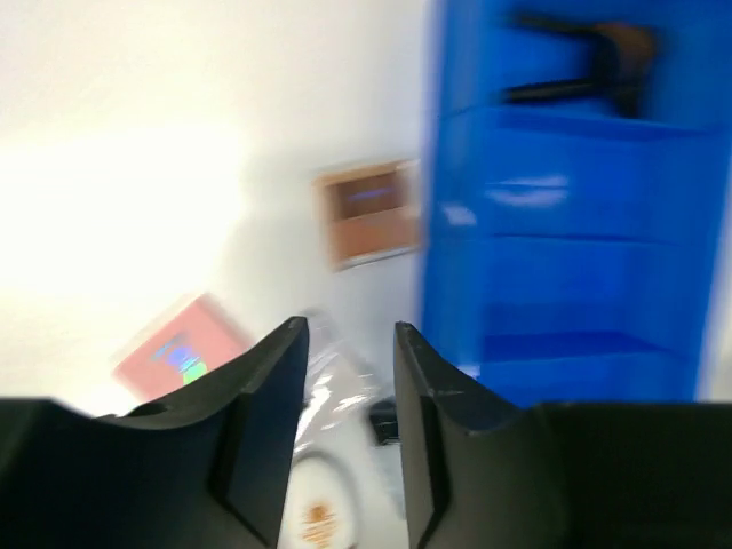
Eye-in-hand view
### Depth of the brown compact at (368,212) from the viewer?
31.5 centimetres

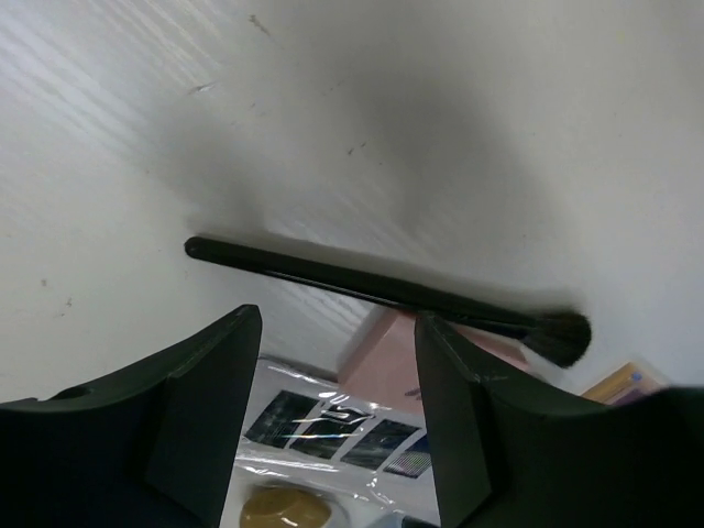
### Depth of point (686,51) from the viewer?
13.5 centimetres

